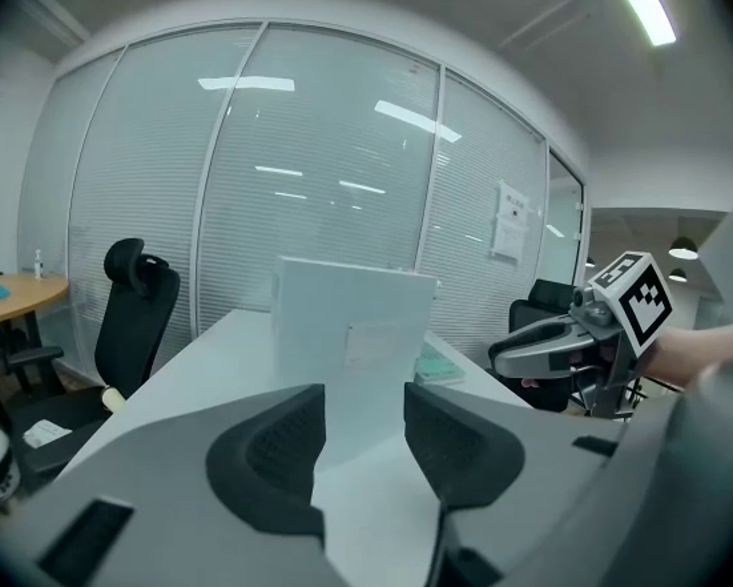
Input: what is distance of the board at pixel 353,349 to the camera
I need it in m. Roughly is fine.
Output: Around 0.24 m.
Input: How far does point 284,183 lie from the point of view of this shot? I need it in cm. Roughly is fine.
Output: Around 82 cm.
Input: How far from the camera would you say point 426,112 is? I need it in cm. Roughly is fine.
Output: Around 88 cm.
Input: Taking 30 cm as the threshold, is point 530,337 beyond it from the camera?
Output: No.
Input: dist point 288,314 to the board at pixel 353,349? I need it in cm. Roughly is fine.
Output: Around 9 cm.
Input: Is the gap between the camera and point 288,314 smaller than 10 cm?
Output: No.
